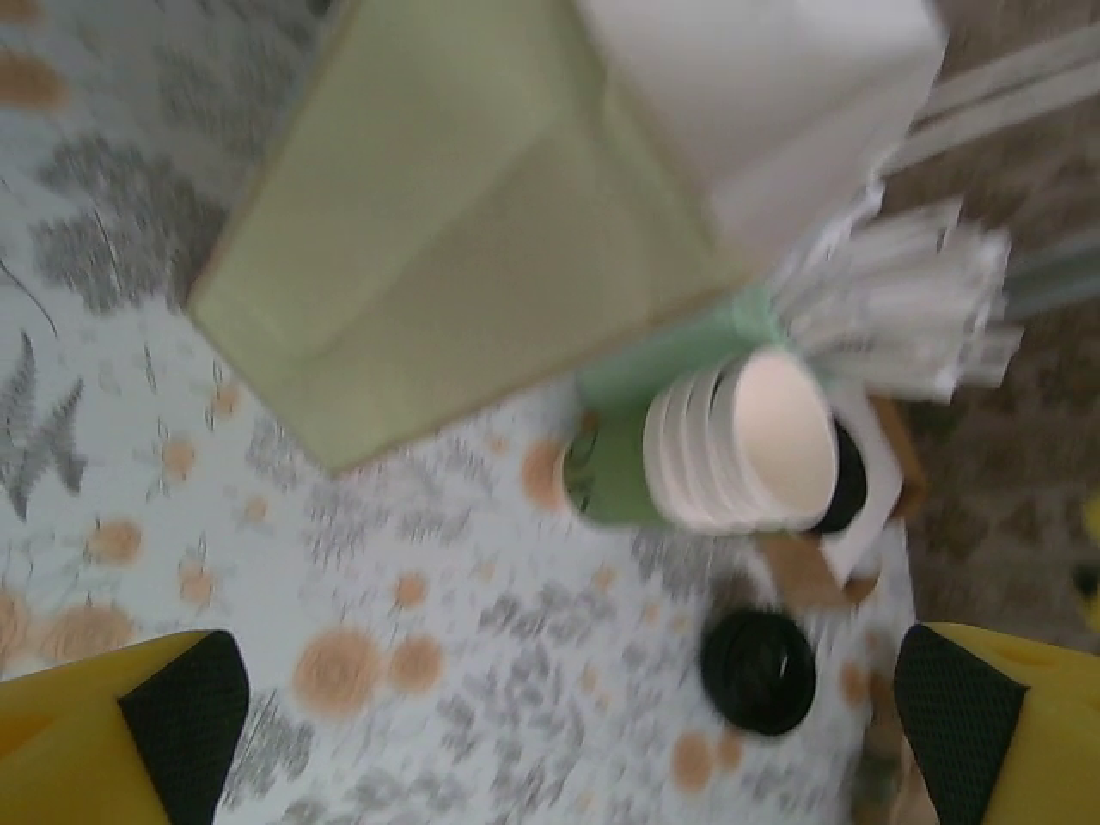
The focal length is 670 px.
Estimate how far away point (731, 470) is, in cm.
31.5
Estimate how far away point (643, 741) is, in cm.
43.3
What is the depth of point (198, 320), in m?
0.316
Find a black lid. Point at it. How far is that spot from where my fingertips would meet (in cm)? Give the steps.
Where the fingertips would meet: at (568, 658), depth ~ 9.4 cm
Black lid: at (758, 666), depth ~ 48.3 cm
Ahead = object depth - fingertip depth = 48.3 - 9.4 = 38.9 cm
Right of the fingertips ~ 14.5 cm
Down from the fingertips ~ 14.9 cm
Total distance = sqrt(ahead**2 + right**2 + down**2) = sqrt(38.9**2 + 14.5**2 + 14.9**2) = 44.1 cm
